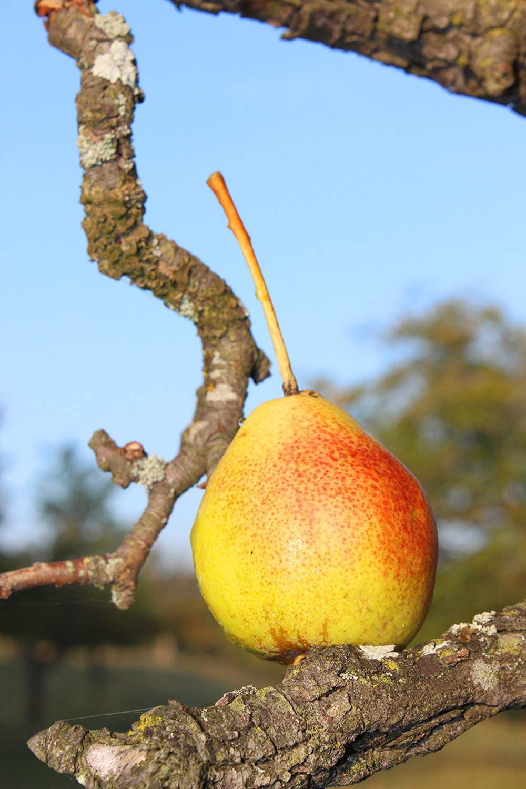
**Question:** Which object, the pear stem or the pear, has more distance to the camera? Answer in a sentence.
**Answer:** The more distant is the pear stem.

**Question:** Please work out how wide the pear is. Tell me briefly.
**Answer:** Close to 56 mm.

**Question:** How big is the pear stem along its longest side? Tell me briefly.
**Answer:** Around 66 mm long.

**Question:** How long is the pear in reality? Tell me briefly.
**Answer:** Around 115 mm long.

